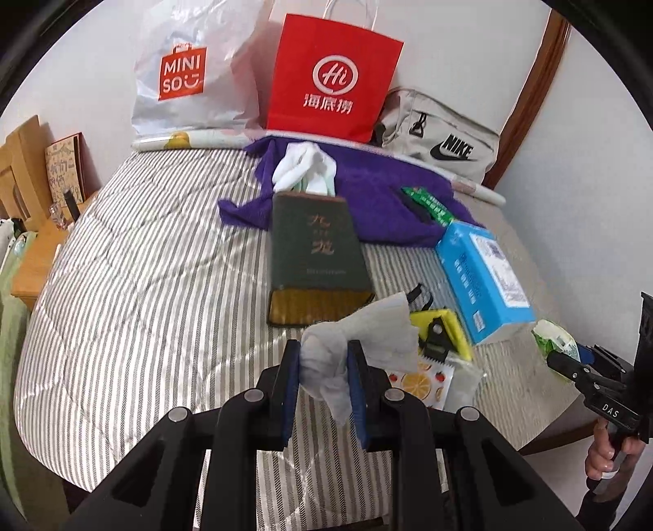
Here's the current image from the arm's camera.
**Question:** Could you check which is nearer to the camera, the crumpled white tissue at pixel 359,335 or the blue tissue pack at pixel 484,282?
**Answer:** the crumpled white tissue

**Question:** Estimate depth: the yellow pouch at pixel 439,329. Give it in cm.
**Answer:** roughly 23.7 centimeters

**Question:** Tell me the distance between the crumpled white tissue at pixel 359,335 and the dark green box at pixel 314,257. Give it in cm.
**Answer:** roughly 8.2 centimeters

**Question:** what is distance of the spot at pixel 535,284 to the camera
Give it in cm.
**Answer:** roughly 39.8 centimeters

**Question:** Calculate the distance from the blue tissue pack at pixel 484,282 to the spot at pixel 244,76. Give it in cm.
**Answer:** roughly 49.2 centimeters

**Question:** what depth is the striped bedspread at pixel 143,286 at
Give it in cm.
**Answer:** roughly 20.5 centimeters

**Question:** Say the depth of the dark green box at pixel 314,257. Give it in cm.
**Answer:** roughly 19.1 centimeters

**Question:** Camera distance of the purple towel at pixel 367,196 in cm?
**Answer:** roughly 36.7 centimeters

